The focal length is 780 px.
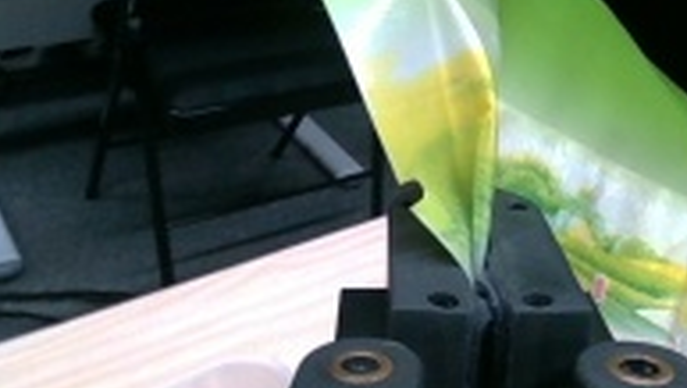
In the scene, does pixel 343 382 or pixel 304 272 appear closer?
pixel 343 382

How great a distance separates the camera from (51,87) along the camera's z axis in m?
1.982

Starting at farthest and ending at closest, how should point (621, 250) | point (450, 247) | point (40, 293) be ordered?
point (40, 293)
point (621, 250)
point (450, 247)

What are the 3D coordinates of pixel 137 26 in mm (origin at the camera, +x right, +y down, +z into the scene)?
(-300, -244, 1182)

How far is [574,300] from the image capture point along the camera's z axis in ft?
0.272

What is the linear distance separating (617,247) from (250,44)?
3.979 ft

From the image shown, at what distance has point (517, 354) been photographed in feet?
0.267

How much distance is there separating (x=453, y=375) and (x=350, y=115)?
187.3cm

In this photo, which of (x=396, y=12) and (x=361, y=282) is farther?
(x=361, y=282)

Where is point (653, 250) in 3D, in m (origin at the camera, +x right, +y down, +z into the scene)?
(0.058, 0.011, 0.141)

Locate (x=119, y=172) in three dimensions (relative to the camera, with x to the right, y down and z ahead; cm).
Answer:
(-47.5, -4.3, 170.5)

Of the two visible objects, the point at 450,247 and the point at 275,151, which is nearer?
the point at 450,247

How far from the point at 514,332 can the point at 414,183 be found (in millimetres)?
28

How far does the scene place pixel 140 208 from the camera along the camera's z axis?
5.283 feet

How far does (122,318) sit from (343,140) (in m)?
1.374

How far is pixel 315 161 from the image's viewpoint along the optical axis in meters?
1.785

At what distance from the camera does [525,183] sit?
12.8 cm

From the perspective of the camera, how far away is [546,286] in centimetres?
8.6

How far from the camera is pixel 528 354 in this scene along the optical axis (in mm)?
81

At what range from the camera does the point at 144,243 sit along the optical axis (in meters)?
1.521

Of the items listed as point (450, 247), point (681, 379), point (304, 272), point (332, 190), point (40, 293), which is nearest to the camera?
point (681, 379)

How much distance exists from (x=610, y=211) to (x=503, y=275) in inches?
2.19

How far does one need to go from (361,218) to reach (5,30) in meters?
0.788
